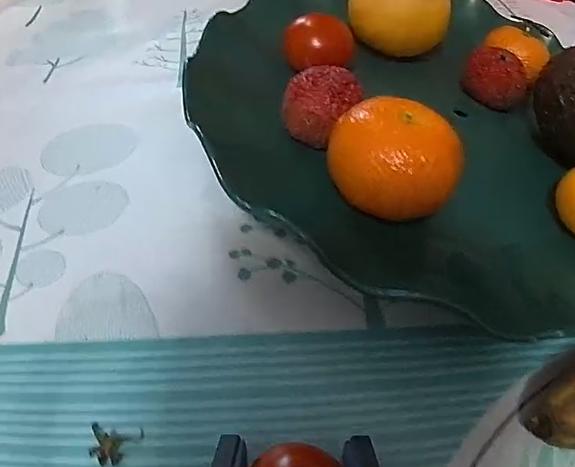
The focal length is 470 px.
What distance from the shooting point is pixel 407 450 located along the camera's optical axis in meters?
0.122

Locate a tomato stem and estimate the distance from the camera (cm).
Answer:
(110, 444), 11.8 cm

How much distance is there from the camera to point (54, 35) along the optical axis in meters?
0.261

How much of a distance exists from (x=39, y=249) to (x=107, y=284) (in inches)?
1.36

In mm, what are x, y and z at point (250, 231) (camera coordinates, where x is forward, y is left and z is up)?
(166, 13, 1)

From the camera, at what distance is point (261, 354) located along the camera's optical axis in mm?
139

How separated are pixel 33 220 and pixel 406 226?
0.141m

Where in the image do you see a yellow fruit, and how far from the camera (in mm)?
[399,8], 207 mm

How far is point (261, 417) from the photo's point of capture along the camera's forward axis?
0.415 ft

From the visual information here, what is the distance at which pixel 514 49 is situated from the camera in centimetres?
21.6

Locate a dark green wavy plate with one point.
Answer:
(482, 266)

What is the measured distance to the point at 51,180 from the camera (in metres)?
0.180

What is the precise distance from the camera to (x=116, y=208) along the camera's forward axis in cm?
17.1

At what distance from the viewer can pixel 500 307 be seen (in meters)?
0.133

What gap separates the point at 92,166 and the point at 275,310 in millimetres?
101

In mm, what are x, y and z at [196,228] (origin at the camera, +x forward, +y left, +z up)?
(167, 32, 2)

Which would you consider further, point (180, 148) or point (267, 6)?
point (267, 6)

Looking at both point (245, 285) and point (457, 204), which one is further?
point (457, 204)

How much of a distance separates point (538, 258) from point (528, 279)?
0.016 metres

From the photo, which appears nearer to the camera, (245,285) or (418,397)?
(418,397)
